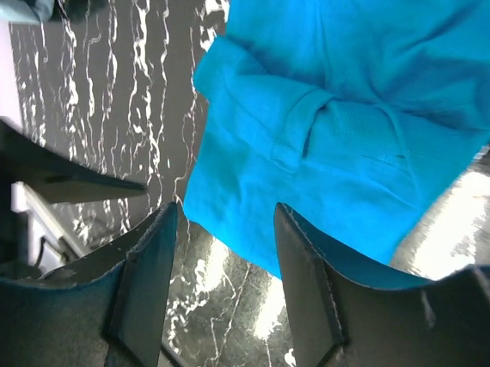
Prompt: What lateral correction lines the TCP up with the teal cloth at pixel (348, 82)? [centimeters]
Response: right by 7.1

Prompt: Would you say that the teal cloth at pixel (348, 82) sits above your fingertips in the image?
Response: yes

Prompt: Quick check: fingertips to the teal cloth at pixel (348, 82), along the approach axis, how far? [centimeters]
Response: 7.8

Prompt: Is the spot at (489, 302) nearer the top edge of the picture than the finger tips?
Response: no

